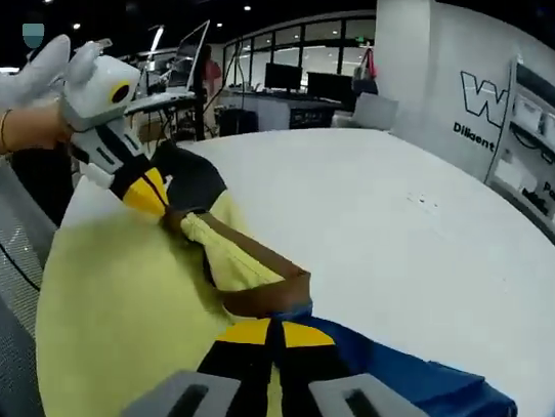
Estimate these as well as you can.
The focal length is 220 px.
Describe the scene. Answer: A gripper with black and yellow fingertips is over a large white table with yellow, brown and blue fabric on it. A hand at the left holds another grey and yellow gripper that touches the fabric. Behind the table is an office area with monitors, and shelves stand against the wall at the right.
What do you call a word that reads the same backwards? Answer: A palindrome
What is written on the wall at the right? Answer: A large W logo and the word "Diligent"
Estimate how far from the lens the point at (189,176) is. Answer in a sentence. Answer: The depth is 0.320 m.
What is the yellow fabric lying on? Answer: The yellow fabric is lying on the white table.
How far does the table at (392,233) sit from the point at (189,176)? Tell me briefly. Answer: approx 0.308 m
What's the range from the camera to the point at (402,381)? Tell me briefly. Answer: About 0.096 m.
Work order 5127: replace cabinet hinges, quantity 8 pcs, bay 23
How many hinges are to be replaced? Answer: The work order calls for 8 pcs.
